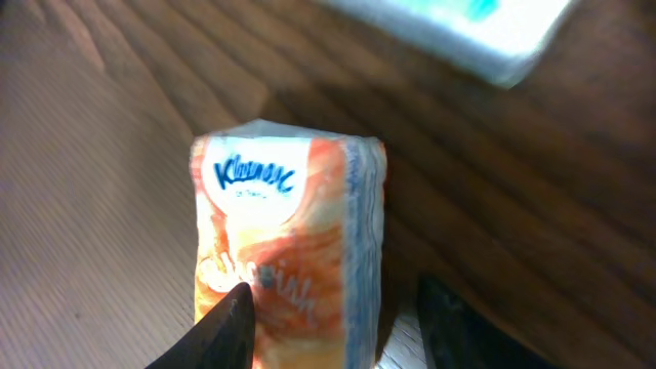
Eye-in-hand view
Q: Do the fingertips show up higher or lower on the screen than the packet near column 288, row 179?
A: lower
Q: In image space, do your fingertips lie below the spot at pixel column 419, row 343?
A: no
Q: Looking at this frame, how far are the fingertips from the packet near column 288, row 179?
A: 1.5 in
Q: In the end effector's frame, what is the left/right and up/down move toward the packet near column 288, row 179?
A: left 0.4 in, up 1.4 in
